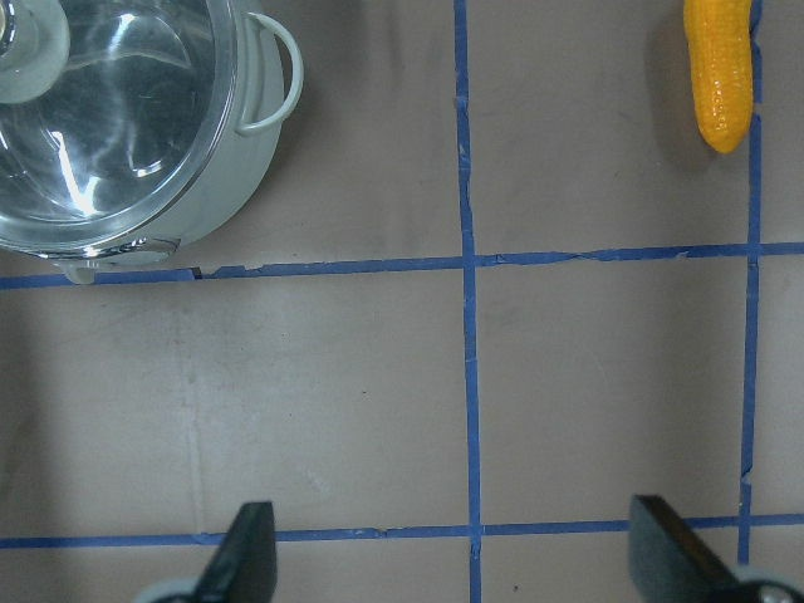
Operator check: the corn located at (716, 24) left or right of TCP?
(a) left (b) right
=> b
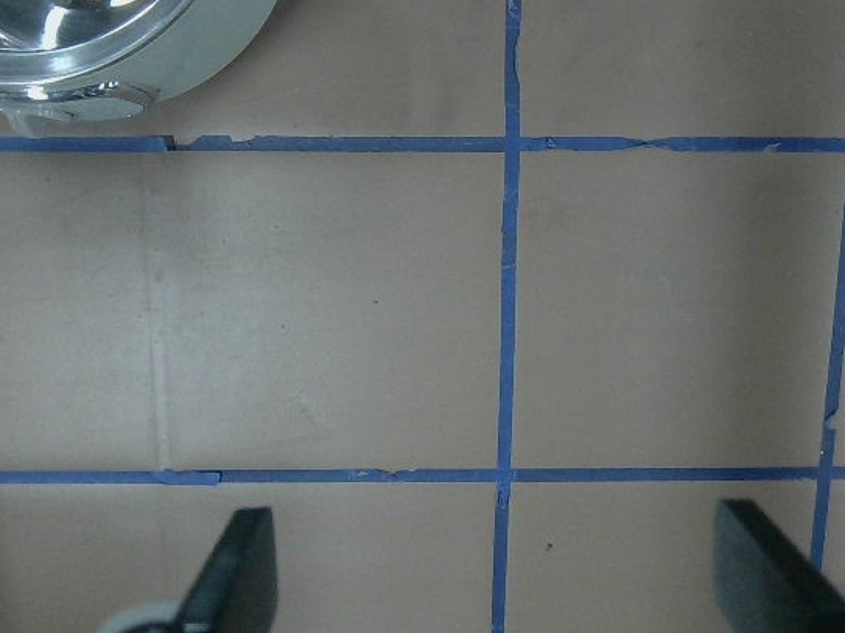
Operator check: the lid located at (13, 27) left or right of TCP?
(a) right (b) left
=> b
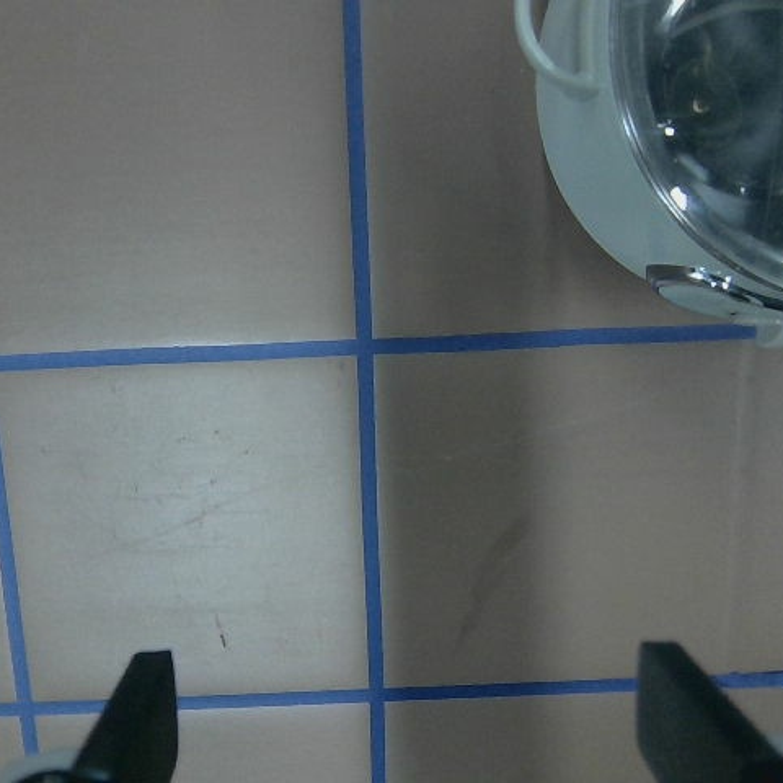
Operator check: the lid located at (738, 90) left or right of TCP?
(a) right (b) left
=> a
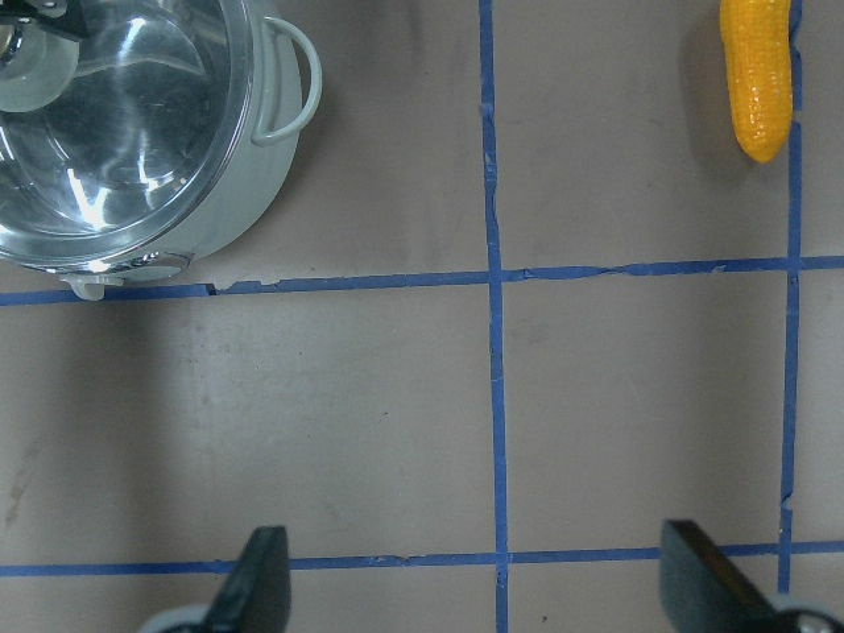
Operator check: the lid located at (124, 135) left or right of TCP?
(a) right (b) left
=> b
